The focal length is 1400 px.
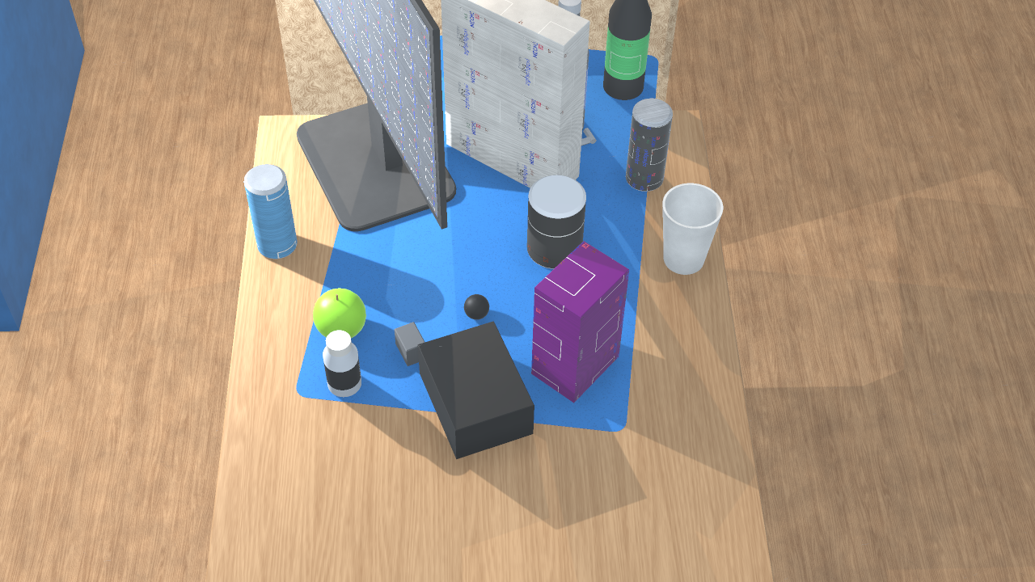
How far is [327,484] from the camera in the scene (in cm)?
164.6

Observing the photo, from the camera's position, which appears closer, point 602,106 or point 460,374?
point 460,374

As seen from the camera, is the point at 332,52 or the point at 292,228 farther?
the point at 332,52

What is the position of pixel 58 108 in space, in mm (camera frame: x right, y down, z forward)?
(-989, -393, 3016)

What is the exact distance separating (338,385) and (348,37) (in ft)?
1.54

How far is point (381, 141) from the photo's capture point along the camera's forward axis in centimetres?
191.0

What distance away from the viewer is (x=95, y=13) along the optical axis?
3.31 metres

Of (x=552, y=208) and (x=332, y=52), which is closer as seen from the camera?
(x=552, y=208)

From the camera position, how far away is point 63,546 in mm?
2450

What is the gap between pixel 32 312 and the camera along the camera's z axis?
2765 millimetres

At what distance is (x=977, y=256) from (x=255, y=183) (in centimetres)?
170.5

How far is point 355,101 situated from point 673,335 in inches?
36.08

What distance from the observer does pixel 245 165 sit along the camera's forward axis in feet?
9.90

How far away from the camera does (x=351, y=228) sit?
1.88 meters

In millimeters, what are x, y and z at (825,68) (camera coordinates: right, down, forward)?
(712, -514, 3230)

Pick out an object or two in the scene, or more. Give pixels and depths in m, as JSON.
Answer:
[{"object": "monitor", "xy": [397, 109], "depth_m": 1.718}]

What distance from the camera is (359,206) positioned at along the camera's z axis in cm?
190.2

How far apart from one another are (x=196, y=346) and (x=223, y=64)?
79.9cm
